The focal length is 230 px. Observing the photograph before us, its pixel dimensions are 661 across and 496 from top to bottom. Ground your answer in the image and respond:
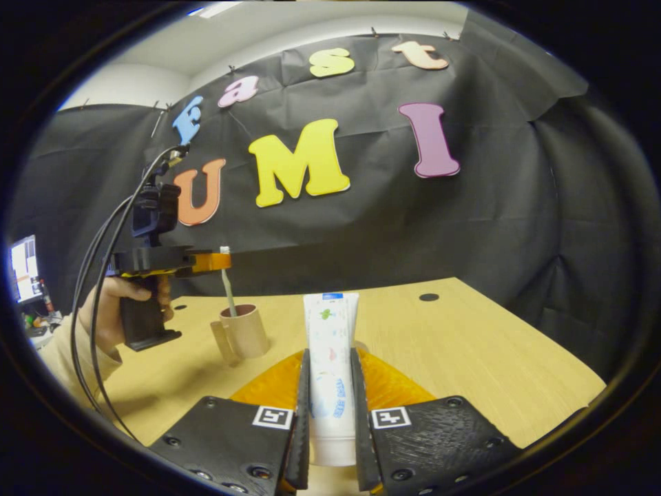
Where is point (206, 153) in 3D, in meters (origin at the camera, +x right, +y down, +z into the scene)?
(-0.584, -0.507, 0.830)

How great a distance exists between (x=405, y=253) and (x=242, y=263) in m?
0.597

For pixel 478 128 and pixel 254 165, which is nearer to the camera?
pixel 478 128

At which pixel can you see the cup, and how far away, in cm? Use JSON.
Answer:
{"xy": [245, 332], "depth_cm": 33.5}

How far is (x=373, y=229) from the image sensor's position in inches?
27.09

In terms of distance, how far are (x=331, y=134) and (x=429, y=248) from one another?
1.790ft

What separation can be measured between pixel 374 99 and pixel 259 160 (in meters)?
0.507

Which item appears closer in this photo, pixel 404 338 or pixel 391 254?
pixel 404 338

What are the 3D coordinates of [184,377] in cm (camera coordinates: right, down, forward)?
(-26.2, 25.6, 26.2)

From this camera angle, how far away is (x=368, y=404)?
7.1cm

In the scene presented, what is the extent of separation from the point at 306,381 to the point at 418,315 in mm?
408

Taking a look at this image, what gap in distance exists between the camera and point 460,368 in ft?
0.752

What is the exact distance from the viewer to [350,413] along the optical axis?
3.30 inches

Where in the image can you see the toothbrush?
(226, 280)

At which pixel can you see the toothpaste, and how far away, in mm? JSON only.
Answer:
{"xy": [332, 344], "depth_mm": 127}

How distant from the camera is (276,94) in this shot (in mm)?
718

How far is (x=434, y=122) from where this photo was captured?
53.9 centimetres

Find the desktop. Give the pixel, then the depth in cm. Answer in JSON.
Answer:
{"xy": [478, 344], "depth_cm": 26.8}

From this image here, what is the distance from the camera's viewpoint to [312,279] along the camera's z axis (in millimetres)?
762

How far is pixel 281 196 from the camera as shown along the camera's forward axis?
0.754 meters

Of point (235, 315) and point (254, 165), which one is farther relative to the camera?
point (254, 165)
